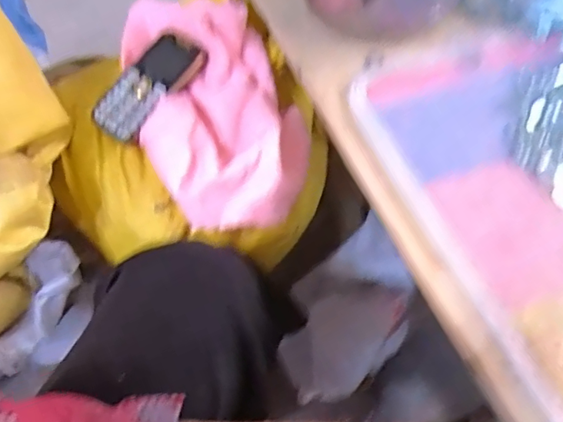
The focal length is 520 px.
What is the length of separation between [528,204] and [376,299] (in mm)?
236

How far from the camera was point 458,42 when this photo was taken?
0.490 metres

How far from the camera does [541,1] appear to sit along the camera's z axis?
0.511 m

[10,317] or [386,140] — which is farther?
[10,317]

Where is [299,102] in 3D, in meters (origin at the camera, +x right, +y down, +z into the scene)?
(0.015, -0.107, 0.527)

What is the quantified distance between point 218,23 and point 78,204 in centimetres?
23.3

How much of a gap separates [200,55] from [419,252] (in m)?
0.287

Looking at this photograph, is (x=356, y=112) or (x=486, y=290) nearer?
(x=486, y=290)

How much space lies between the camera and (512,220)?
0.396m

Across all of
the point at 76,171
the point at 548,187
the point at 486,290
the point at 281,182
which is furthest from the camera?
the point at 76,171

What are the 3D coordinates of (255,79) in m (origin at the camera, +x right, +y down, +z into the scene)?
(-0.028, -0.131, 0.524)

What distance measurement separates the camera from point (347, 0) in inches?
19.04

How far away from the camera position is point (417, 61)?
0.479m

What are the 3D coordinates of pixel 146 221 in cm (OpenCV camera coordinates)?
(-12.9, 1.0, 48.4)

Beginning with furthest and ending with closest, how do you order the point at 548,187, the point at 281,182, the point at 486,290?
the point at 281,182 → the point at 548,187 → the point at 486,290

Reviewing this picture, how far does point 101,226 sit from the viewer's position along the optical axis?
0.488 m

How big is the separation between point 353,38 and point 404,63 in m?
0.053

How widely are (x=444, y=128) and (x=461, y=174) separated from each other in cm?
4.4

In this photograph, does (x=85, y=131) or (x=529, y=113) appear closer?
(x=529, y=113)

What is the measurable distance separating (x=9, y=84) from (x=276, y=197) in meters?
0.247

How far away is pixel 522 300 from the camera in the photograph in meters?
0.362

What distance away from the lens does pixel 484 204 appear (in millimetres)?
401

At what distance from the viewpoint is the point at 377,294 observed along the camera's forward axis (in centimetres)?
60.5
